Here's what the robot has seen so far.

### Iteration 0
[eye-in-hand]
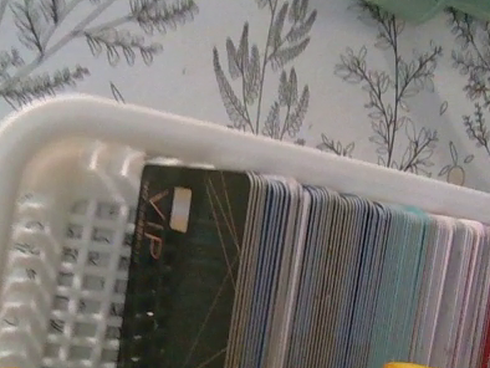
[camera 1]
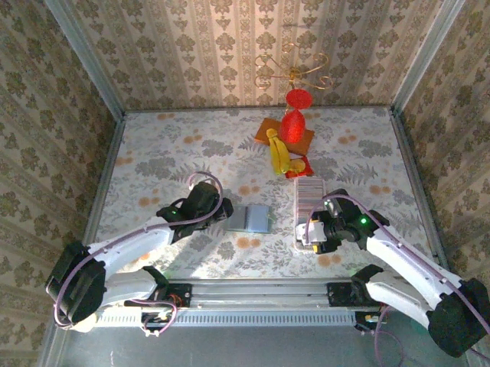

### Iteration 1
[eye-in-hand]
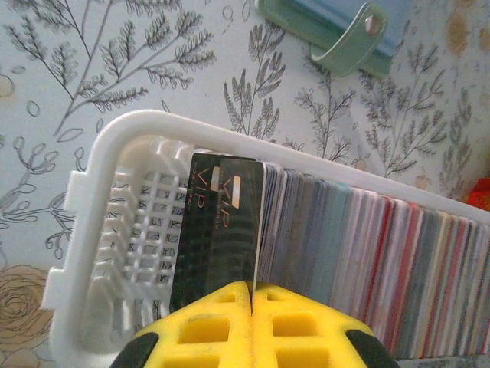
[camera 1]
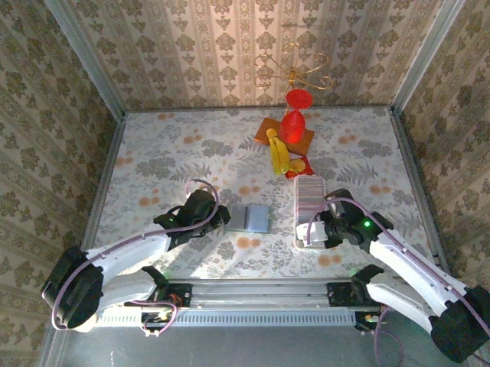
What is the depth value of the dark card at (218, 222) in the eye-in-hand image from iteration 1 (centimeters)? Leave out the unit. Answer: 10.6
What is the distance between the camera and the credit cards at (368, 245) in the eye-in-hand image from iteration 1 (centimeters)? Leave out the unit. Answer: 13.1
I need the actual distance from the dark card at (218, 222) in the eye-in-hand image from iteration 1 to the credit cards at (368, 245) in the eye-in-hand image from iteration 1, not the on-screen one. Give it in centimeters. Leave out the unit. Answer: 6.9
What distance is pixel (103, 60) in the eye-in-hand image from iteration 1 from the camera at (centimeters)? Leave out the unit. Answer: 13.7
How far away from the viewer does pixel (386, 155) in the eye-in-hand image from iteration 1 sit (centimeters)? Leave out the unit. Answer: 21.8
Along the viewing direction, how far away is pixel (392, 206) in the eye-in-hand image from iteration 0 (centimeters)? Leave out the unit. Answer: 11.9
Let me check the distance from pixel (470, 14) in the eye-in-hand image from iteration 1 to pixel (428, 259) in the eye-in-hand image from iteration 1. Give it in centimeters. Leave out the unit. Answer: 21.5
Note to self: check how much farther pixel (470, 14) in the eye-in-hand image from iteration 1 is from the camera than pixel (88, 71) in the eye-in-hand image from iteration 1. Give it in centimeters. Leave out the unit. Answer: 10.3
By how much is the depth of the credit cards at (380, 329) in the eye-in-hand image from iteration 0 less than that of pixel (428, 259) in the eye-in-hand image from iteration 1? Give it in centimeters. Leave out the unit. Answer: 3.0
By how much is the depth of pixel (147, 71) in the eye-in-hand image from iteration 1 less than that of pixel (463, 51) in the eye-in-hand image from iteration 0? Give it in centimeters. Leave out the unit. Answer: 5.4
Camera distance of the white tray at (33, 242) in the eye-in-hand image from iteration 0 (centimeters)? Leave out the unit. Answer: 13.4
